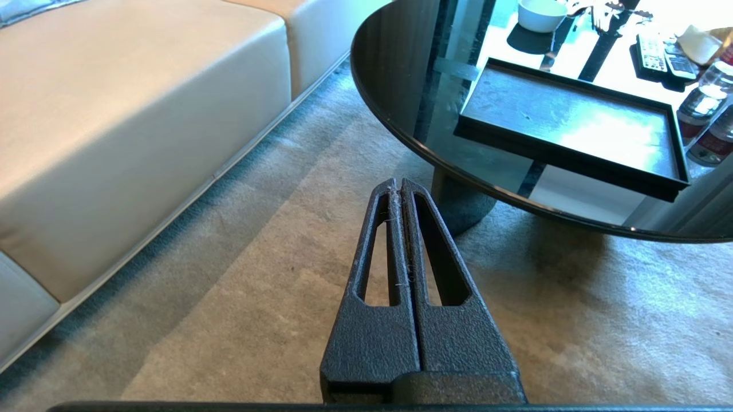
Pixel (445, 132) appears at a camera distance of 62.8 cm.
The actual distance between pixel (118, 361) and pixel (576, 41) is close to 127.9 cm.
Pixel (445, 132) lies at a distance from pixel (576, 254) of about 64.5 cm.
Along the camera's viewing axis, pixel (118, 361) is 78.1 cm out.
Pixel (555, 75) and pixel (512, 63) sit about 8.6 cm from each other.
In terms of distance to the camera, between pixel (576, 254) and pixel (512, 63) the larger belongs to pixel (576, 254).
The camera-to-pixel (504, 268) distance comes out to 98.2 cm.
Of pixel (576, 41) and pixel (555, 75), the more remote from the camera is pixel (576, 41).
